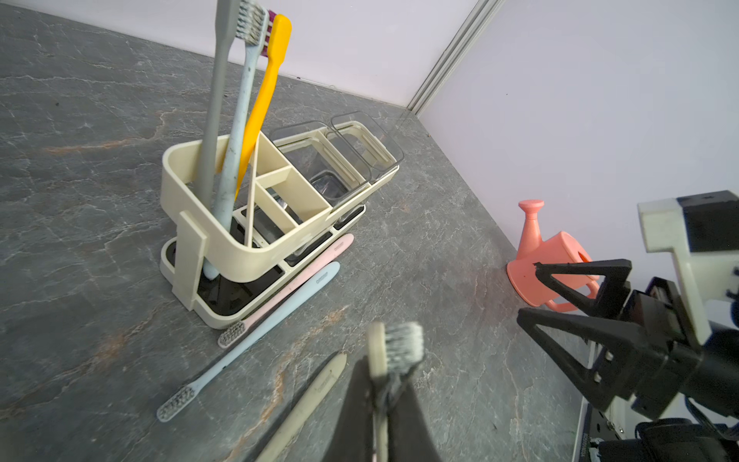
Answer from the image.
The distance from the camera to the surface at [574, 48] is 22.0 inches.
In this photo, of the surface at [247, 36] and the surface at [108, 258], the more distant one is the surface at [108, 258].
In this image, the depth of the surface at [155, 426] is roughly 6.4 inches.
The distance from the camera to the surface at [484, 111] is 27.0 inches.
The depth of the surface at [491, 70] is 26.1 inches.
